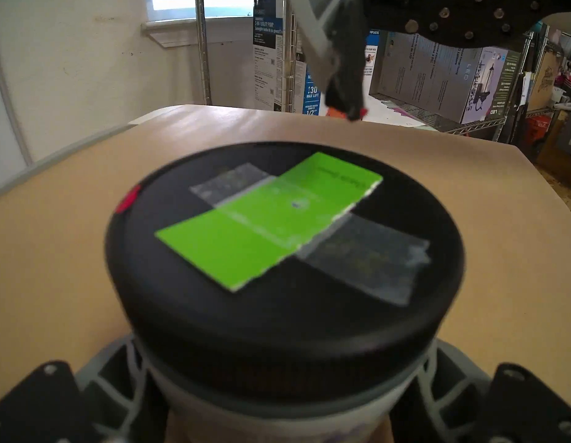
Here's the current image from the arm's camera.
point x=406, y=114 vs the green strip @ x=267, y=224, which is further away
point x=406, y=114

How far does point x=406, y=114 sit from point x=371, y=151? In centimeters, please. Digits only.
77.1

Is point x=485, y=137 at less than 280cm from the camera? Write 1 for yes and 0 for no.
1

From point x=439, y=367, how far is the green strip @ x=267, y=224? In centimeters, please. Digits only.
6.4

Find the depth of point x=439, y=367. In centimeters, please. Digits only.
7.8

